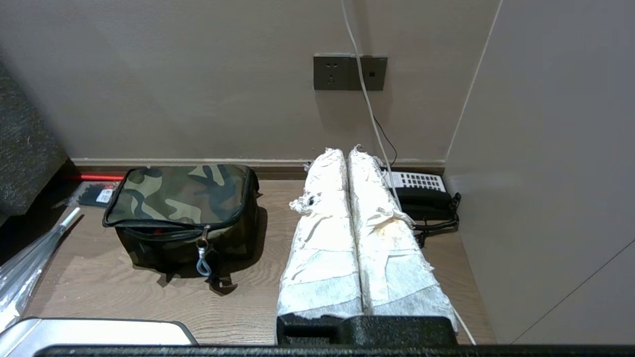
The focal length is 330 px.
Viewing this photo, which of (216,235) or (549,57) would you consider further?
(216,235)

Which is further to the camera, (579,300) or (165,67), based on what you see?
(165,67)

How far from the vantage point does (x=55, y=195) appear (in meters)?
0.990

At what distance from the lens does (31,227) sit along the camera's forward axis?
913mm

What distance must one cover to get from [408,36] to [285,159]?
48.9cm

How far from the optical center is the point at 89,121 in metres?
0.911

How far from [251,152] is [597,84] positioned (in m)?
0.800

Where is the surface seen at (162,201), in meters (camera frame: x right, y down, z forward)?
(-0.364, 0.054, 0.763)

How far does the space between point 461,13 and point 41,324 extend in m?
0.954

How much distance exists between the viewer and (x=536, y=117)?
0.573 m

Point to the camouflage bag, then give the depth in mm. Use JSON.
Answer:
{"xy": [183, 209], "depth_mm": 748}

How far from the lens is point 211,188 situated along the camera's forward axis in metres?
0.786

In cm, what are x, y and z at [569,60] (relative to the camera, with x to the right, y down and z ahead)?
(38.4, -18.0, 49.4)

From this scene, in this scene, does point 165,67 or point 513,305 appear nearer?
point 513,305

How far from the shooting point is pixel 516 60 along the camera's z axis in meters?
0.634

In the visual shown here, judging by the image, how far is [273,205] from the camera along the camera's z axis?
97.5 centimetres

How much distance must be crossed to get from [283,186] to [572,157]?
73.5cm

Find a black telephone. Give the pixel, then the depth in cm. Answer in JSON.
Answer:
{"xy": [422, 192], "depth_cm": 91.2}

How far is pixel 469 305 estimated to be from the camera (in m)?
0.756
